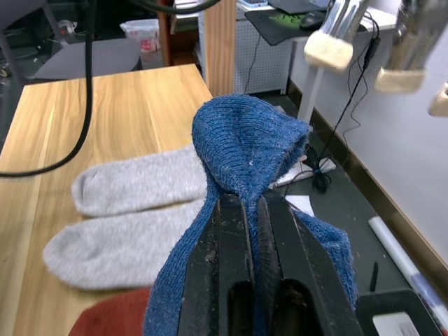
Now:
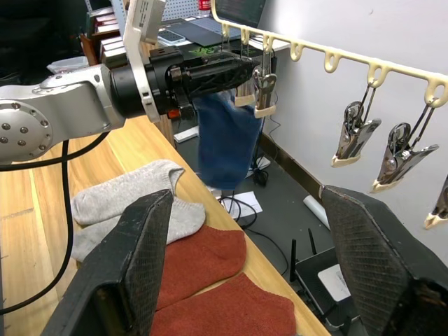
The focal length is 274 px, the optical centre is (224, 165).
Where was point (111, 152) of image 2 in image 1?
[149, 120]
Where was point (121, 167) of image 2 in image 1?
[155, 143]
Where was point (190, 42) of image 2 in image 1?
[272, 7]
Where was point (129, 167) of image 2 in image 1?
[165, 145]
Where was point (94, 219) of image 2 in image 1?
[98, 211]
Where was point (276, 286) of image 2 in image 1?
out of view
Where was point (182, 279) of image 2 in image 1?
out of view
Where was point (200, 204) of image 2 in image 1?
hidden
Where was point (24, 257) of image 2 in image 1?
out of view
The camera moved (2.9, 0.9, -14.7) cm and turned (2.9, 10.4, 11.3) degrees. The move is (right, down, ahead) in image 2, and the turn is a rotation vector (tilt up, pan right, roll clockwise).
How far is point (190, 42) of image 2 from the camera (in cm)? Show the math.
Match in image 1: (272, 7)
Lens distortion: small
With the camera's turn undone = (272, 7) rotated by (-2.9, -10.4, -11.3) degrees = (192, 24)
Disparity in y = 24 − 42 = -18 px
Pixels from centre = 24 − 165 = -141 px
Depth = (focal length × move down − pixels from centre × move ahead) ÷ disparity = (274 × 0.9 − (-141) × (-14.7)) ÷ (-18) = (246.6 − 2072.7) ÷ (-18) = -1826.1 ÷ (-18) = 101.4 cm
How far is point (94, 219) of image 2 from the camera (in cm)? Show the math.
Match in image 1: (98, 211)
Lens distortion: small
With the camera's turn undone = (98, 211) rotated by (-2.9, -10.4, -11.3) degrees = (45, 263)
Disparity in x = 45 − 94 = -49 px
Pixels from centre = 45 − 224 = -179 px
Depth = (focal length × move right − pixels from centre × move ahead) ÷ disparity = (274 × 2.9 − (-179) × (-14.7)) ÷ (-49) = (794.6 − 2631.3) ÷ (-49) = -1836.7 ÷ (-49) = 37.5 cm
